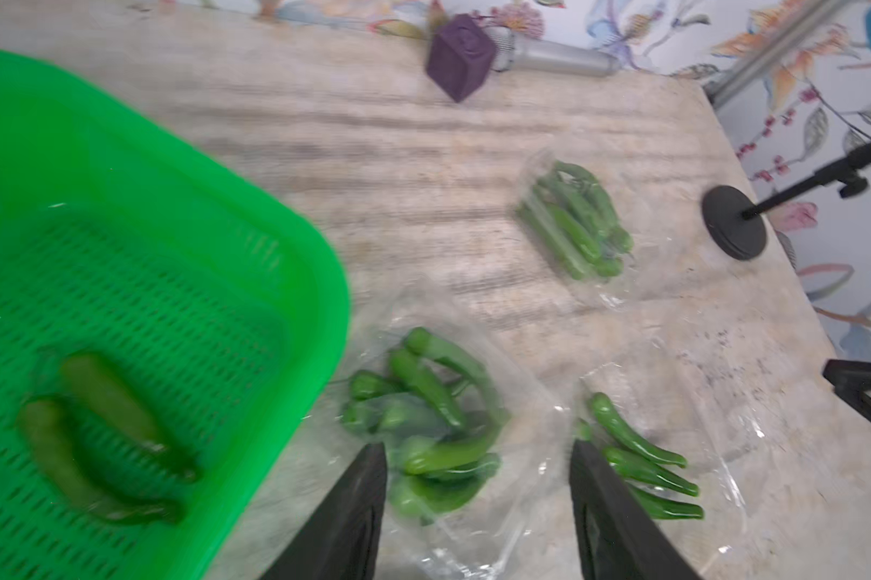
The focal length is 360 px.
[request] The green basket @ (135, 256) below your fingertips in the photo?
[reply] no
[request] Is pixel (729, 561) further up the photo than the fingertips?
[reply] no
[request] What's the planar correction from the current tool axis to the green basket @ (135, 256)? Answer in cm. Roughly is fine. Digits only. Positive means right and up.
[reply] -25, -3
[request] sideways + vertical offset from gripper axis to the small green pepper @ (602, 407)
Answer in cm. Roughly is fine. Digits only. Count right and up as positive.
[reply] 11, -17
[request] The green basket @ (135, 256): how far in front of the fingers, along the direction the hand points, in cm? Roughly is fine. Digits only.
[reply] 17
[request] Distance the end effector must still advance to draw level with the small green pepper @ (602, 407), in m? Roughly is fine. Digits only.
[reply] 0.18
